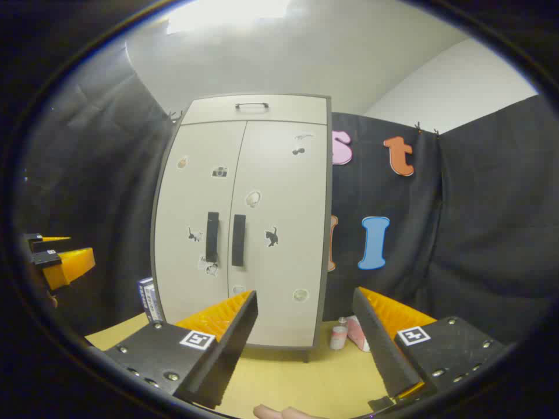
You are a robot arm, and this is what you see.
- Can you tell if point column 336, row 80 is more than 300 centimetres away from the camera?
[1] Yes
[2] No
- [2]
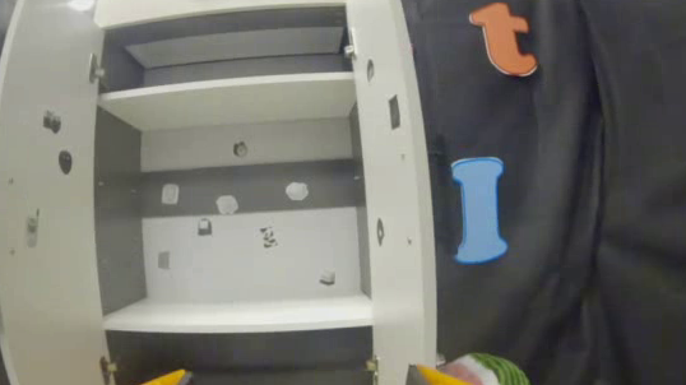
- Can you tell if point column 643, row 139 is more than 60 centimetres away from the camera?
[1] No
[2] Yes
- [2]
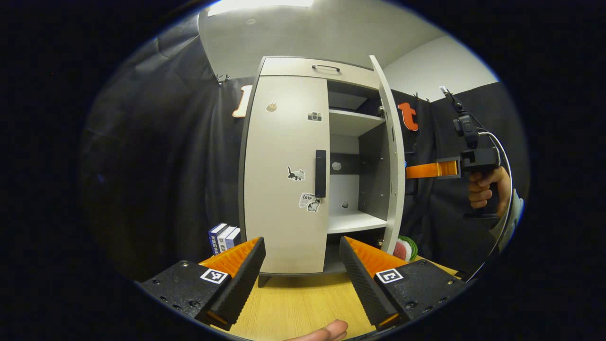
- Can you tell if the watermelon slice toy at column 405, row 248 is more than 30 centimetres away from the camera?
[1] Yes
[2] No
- [1]
